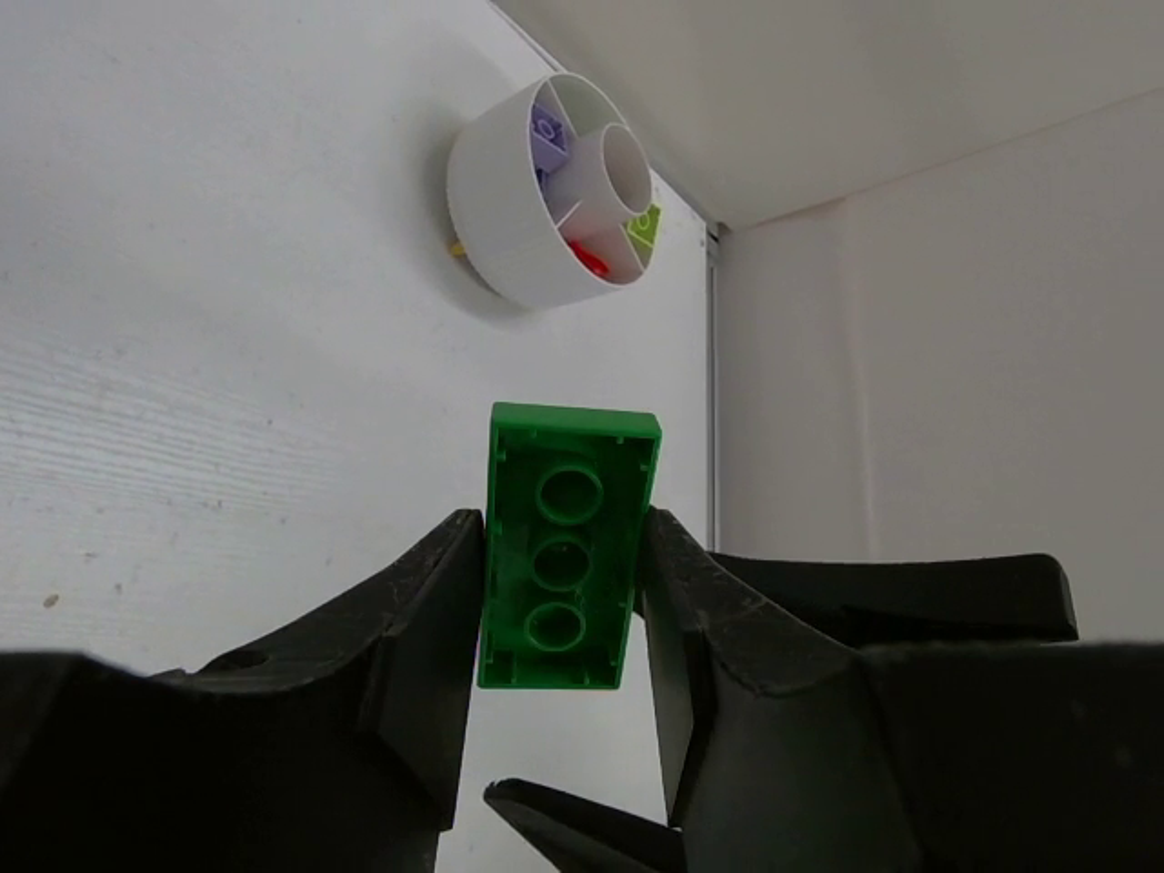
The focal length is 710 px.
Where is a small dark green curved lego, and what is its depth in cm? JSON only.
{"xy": [571, 471], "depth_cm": 13.7}
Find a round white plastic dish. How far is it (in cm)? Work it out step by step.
Pixel: (506, 226)
Edge pixels: (516, 92), (585, 298)
Apparent span = √((585 − 516)² + (298 − 92)²) = 217 px
True span ≈ 13.7 cm
Depth = focal length × true span ÷ apparent span = 710 × 13.7 ÷ 217 = 44.8 cm
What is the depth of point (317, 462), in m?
0.395
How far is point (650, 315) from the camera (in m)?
0.714
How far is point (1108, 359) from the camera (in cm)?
64.5
